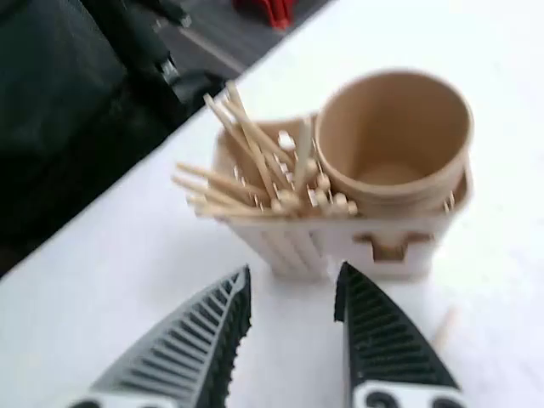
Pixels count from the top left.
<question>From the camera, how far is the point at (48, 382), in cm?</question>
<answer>I'd estimate 35.8 cm.</answer>
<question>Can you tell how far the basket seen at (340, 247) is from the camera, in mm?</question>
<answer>It's roughly 246 mm from the lens.</answer>
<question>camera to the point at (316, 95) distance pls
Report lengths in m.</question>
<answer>Around 0.400 m.</answer>
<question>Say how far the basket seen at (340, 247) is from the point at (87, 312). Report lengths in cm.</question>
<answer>Roughly 26.5 cm.</answer>
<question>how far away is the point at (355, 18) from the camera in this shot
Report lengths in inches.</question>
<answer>16.6 in, roughly.</answer>
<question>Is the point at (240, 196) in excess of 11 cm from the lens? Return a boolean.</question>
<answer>true</answer>
